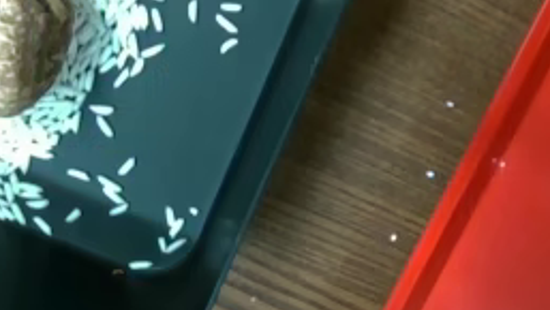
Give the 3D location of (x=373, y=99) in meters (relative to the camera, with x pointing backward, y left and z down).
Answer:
(-0.205, -0.030, -0.016)

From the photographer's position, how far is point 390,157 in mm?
208

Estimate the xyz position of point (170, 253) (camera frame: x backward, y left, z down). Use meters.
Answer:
(-0.215, 0.031, 0.030)

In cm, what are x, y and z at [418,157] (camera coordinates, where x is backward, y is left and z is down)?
(-20.8, -4.4, 0.1)

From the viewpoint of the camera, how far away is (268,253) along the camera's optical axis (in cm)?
21.7

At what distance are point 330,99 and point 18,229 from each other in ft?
0.327

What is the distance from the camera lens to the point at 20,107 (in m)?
0.186

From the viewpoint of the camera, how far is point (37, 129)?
0.209 m

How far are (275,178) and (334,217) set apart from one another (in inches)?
0.86

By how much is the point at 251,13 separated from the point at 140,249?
0.255ft

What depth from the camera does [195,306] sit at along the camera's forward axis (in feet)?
0.605

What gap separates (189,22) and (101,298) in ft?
0.268

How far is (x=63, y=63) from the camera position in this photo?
19.4cm

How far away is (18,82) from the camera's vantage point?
0.178 m

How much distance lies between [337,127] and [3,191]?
9.9cm

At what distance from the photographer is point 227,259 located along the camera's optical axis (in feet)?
0.566

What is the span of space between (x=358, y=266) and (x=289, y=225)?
2.5cm

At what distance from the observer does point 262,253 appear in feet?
0.712
